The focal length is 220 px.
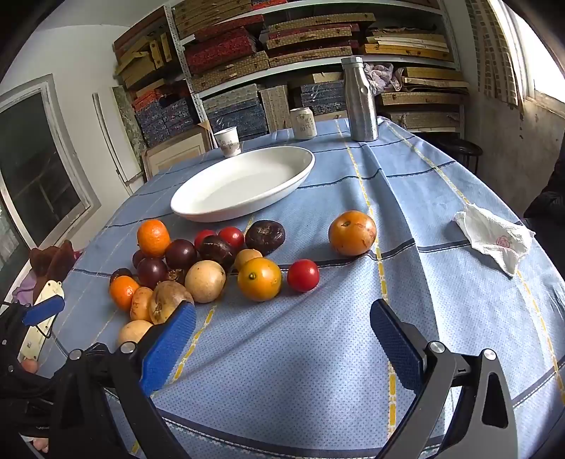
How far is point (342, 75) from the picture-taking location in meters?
1.139

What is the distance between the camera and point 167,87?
1308mm

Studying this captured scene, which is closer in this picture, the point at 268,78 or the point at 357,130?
the point at 357,130

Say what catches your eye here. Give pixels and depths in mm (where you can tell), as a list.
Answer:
- red cherry tomato (303, 275): 173 mm
- crumpled white cloth (494, 240)
- single orange-brown round fruit (352, 233): 177 mm
- blue checked tablecloth (441, 198): 225 mm
- yellow-orange fruit (260, 279): 165 mm

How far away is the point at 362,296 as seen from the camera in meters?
0.159

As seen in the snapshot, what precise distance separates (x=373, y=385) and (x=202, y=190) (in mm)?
414

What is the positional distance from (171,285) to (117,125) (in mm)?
1778

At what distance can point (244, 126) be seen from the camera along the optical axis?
52.56 inches

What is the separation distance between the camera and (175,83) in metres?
1.335

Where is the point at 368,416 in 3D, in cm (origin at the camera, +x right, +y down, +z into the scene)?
(4.8, 10.1, 8.7)

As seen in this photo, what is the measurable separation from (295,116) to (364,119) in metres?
0.191

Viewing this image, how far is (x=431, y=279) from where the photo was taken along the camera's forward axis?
15.1 cm

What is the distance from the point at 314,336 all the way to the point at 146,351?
10.7 centimetres

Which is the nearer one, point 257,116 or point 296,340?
point 296,340

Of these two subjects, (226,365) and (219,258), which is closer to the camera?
(226,365)

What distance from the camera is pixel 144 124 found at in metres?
1.339

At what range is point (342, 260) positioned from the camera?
0.198 meters

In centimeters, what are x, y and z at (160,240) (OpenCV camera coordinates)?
(-14.4, 0.0, 22.4)
